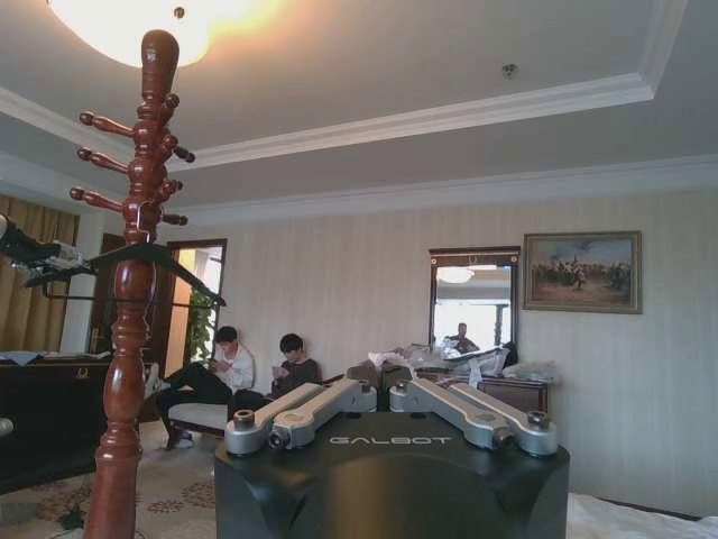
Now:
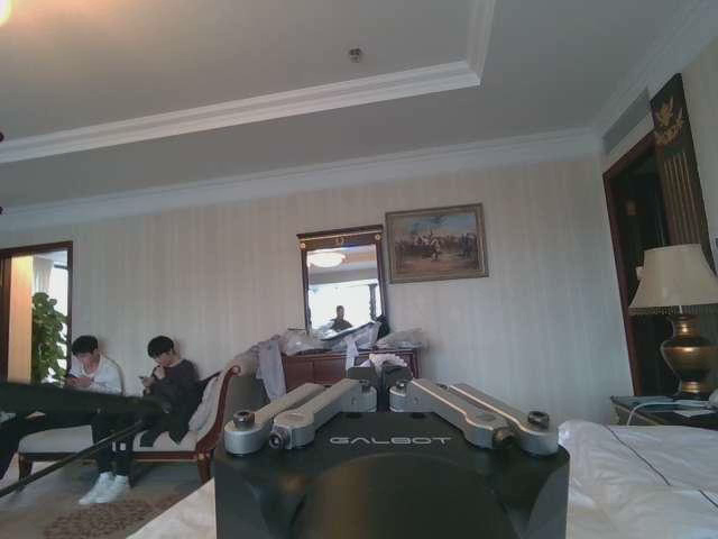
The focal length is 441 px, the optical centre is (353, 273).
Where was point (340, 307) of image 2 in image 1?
[463, 324]
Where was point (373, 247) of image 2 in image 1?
[507, 268]
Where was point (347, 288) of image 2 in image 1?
[473, 305]
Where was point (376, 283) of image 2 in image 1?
[506, 305]
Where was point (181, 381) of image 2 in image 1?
[305, 378]
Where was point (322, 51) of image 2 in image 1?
[474, 68]
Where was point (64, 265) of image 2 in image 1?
[218, 259]
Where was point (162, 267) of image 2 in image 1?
[298, 270]
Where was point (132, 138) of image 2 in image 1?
[286, 151]
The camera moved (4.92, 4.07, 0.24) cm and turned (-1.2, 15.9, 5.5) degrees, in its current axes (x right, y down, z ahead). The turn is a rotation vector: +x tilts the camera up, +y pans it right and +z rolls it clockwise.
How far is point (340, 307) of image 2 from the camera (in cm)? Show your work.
In image 1: (463, 324)
Lens distortion: small
Without the rotation = (463, 324) rotated by (1.2, -15.9, -5.5) degrees = (342, 309)
Shift in x = 342 - 340 = 2 px, too small to triangulate
Depth by eye ≈ 374.1 cm
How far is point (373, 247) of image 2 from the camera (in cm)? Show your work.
In image 1: (507, 268)
Lens distortion: small
Without the rotation = (507, 268) rotated by (1.2, -15.9, -5.5) degrees = (378, 251)
Shift in x = 378 - 373 = 5 px, too small to triangulate
Depth by eye ≈ 374.6 cm
